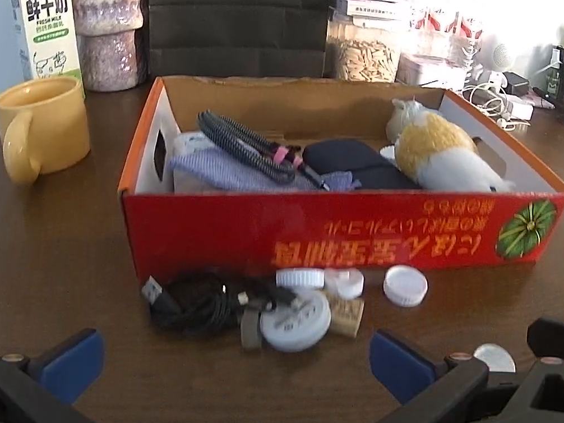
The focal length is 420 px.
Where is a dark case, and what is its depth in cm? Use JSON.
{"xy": [358, 168], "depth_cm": 34.1}
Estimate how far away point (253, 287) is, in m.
0.25
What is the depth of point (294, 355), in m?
0.23
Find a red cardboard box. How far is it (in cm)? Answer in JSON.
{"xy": [346, 231], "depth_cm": 25.0}
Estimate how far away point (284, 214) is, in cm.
23.7
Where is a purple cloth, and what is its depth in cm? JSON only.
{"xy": [217, 170], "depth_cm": 26.9}
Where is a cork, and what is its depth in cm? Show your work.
Position in the image: (346, 318)
Endpoints: (336, 334), (343, 299)
Size in pixels = √((343 − 336)² + (334 − 299)²) = 36 px
True size ≈ 2.1 cm
Depth = focal length × true size / size in pixels = 420 × 2.1 / 36 = 24.5 cm
